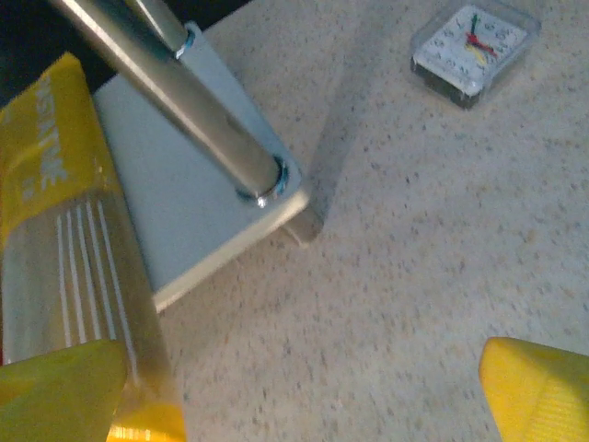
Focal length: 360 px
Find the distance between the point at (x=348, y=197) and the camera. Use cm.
24.3 centimetres
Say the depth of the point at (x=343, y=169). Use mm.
254 millimetres
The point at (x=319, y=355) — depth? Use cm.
20.9 centimetres
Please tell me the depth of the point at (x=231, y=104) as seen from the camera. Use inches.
8.8 inches
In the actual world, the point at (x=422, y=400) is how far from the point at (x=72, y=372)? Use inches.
6.5 inches
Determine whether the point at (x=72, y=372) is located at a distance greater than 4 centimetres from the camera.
yes
